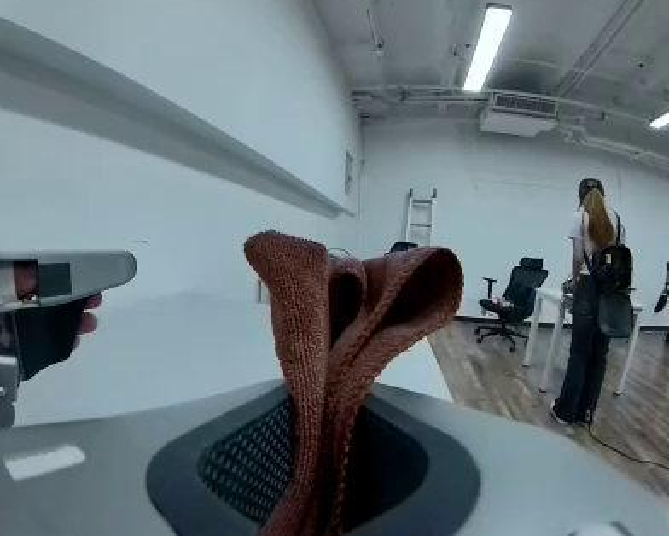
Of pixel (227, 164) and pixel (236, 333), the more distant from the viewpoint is pixel (227, 164).
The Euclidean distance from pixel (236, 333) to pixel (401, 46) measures 3.15 m.
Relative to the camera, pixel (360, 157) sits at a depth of 3.57 m.
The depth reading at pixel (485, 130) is 3.04 m.
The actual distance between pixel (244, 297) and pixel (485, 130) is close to 3.71 m.
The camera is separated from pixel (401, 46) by 2.21 m.
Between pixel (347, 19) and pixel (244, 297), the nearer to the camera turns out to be pixel (244, 297).
